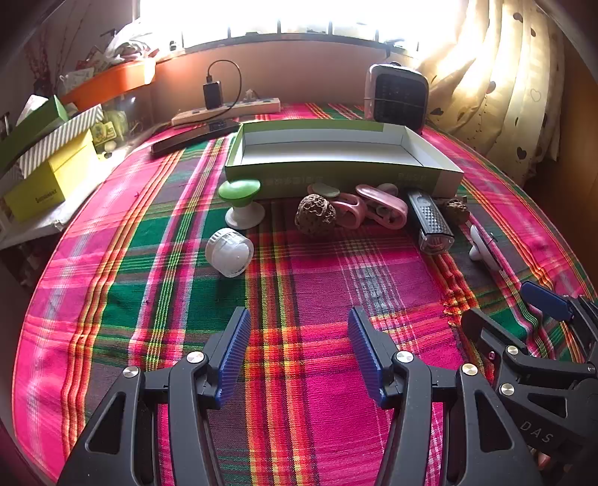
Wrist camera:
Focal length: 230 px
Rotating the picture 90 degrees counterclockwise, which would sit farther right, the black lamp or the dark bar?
the black lamp

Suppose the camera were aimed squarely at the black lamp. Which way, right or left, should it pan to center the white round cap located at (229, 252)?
left

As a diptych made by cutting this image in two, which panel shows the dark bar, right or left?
left

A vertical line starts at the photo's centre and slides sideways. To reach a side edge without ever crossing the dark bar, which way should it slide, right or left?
right

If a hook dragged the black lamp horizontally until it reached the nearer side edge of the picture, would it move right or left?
right

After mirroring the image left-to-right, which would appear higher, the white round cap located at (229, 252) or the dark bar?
the dark bar

